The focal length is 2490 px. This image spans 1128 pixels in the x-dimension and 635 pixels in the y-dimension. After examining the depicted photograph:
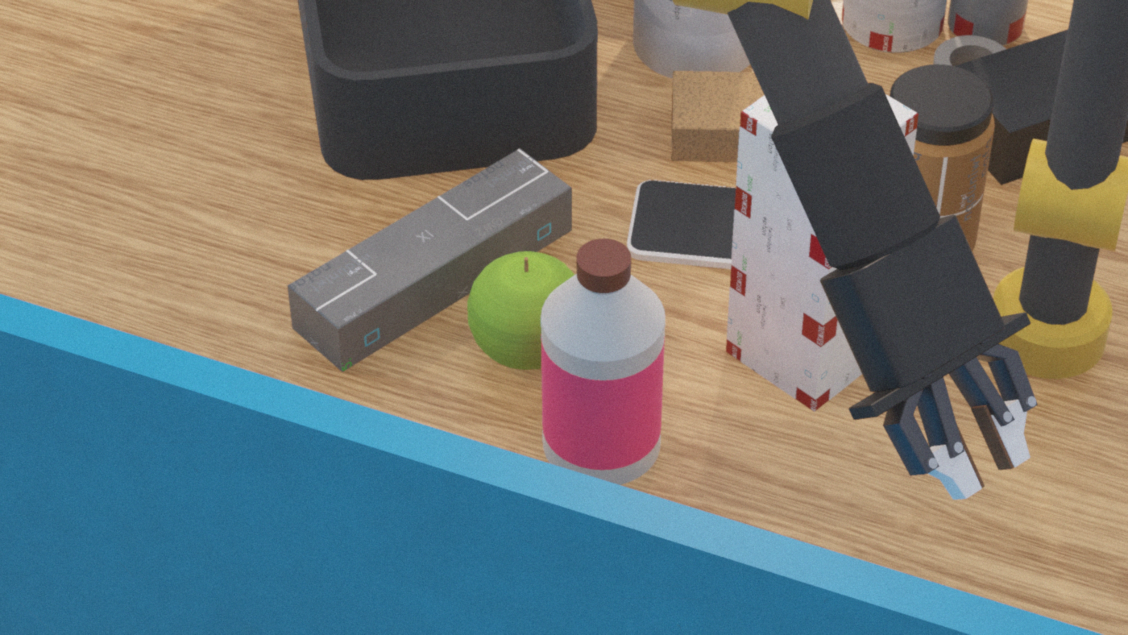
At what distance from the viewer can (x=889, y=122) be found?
3.402 feet

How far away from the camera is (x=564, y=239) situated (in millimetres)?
1591

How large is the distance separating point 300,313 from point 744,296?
0.269 meters

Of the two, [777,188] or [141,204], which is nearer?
[777,188]

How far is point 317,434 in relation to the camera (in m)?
1.070

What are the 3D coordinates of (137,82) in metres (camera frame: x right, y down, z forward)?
(-0.291, -0.160, 1.702)

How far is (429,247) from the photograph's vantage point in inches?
60.25

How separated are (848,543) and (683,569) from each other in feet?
1.308

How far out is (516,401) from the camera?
1.493m

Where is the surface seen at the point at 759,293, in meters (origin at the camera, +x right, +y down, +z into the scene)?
(0.115, -0.014, 1.462)

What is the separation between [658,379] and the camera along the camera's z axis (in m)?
1.410

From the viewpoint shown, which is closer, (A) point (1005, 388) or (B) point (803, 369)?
(A) point (1005, 388)

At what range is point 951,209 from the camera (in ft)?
5.009

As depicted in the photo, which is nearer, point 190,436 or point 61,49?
point 190,436

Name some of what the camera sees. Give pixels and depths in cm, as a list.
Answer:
- bottle (603, 367): 137.4 cm

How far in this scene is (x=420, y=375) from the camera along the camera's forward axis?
150.8 centimetres

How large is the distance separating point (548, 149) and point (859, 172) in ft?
2.053
